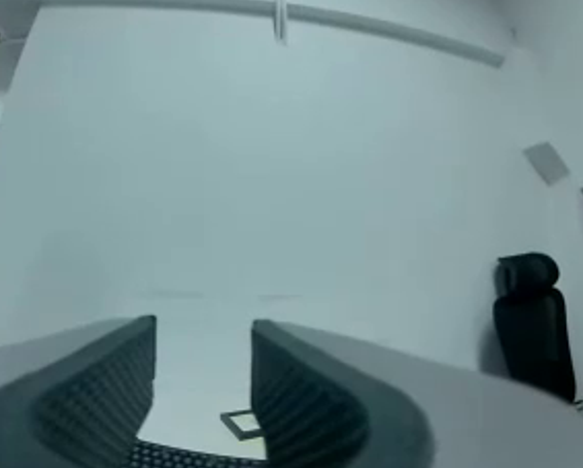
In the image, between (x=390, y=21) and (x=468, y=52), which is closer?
(x=390, y=21)

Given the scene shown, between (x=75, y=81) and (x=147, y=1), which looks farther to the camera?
(x=147, y=1)

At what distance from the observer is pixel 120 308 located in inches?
31.67

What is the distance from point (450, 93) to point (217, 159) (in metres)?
1.115

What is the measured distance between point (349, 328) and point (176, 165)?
745 mm

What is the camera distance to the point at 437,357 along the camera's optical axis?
1110 millimetres

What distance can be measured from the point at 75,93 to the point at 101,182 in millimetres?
344

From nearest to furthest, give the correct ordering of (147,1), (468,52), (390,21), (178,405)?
1. (178,405)
2. (147,1)
3. (390,21)
4. (468,52)

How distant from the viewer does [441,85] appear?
1311mm

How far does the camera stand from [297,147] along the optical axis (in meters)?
1.036

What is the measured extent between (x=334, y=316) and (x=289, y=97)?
748mm

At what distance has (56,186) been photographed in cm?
75.6

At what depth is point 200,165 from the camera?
0.920 meters

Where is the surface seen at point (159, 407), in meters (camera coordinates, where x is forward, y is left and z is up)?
(0.727, 0.308, -0.458)

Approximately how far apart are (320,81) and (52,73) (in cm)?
100.2

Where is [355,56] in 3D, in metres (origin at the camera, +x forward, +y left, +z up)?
(1.174, -0.296, 0.710)

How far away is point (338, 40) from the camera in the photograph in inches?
45.64

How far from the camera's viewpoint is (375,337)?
1.045 metres

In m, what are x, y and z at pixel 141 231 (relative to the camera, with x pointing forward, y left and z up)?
(0.841, 0.433, -0.007)

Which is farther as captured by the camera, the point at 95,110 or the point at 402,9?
the point at 402,9

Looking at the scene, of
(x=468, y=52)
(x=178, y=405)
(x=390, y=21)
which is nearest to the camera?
(x=178, y=405)

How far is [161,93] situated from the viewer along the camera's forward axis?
89.4 cm

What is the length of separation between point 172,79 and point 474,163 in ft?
4.210
